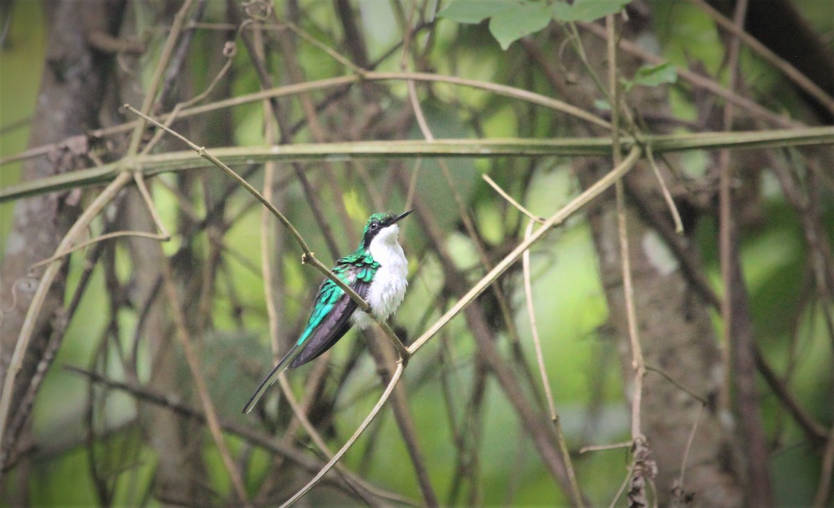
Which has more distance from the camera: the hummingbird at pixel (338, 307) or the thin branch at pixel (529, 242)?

The thin branch

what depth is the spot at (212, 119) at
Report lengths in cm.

72.0 centimeters

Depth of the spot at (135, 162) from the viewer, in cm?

65.2 centimeters

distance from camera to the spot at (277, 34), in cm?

76.6 centimeters

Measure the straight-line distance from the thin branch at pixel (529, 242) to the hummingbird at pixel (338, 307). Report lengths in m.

0.126 meters

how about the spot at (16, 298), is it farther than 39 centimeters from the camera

Yes

